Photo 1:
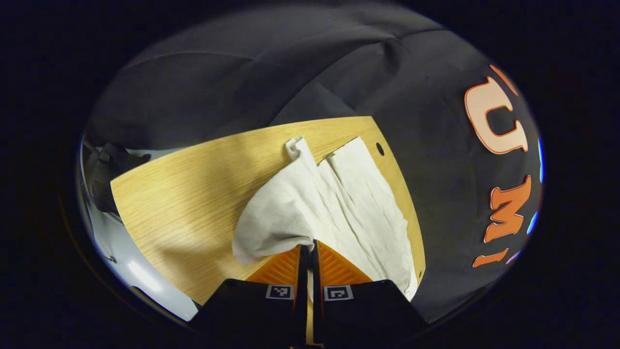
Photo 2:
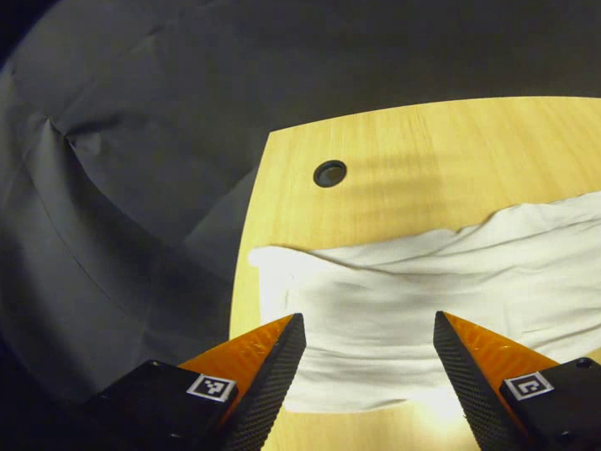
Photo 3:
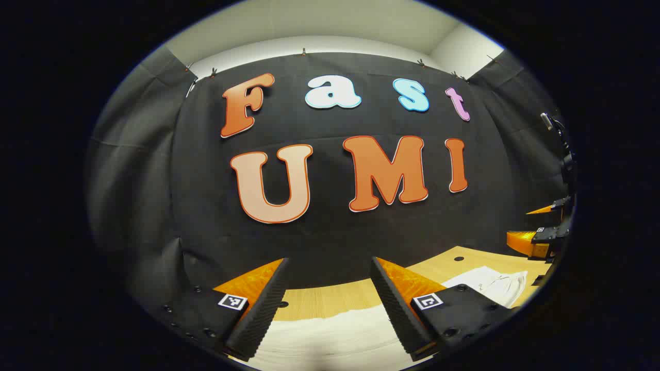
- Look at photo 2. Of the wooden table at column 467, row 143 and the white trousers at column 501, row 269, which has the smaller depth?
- The white trousers
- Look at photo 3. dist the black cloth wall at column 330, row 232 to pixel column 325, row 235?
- 2.5 cm
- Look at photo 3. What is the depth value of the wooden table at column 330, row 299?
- 56.1 cm
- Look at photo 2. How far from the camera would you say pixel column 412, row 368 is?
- 23.8 cm
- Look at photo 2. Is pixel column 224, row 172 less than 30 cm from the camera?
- No
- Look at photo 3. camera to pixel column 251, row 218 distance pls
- 61.7 cm
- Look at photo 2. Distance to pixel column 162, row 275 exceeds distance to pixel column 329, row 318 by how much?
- 24.8 cm
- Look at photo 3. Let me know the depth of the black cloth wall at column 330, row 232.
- 64.1 cm
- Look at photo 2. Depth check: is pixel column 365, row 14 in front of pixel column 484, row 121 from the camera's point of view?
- Yes
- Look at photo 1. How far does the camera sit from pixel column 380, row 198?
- 36.7 cm
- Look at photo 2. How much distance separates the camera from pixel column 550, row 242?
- 22.0 cm
